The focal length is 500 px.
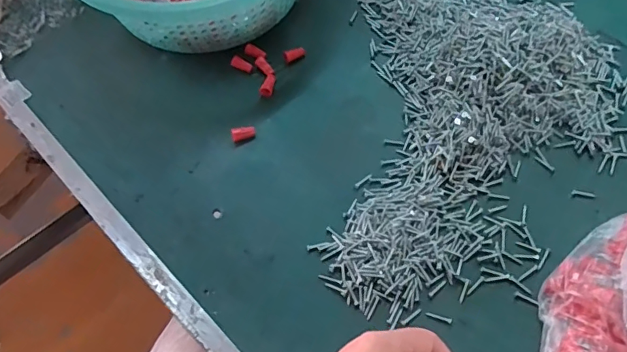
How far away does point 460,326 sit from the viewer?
40.4cm

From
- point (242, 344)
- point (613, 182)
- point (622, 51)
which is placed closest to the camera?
point (242, 344)

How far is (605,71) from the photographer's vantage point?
0.506 m

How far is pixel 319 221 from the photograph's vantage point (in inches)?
17.57

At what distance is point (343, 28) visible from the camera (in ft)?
1.787

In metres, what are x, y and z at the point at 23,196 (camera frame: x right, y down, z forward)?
(-0.636, 0.045, 1.089)

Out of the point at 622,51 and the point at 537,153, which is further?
the point at 622,51

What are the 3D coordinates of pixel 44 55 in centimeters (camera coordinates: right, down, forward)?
(-29.9, -13.4, 55.2)

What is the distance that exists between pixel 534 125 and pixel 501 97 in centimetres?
4.3

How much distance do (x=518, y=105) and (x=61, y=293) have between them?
3.524 ft

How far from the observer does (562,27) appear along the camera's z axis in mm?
502

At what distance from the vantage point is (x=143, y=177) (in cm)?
47.7

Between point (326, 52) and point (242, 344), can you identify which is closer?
point (242, 344)

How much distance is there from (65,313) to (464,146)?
1036 millimetres

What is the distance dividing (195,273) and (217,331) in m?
0.055

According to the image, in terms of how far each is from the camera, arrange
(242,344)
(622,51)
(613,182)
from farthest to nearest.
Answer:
(622,51), (613,182), (242,344)

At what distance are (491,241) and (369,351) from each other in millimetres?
195

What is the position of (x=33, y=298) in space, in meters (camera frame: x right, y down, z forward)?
(-0.635, 0.278, 1.128)

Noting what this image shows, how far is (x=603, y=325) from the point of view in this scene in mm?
369

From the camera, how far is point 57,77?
53.5 cm

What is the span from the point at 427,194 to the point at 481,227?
5.5cm

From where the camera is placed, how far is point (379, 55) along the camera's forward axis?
52.7 centimetres
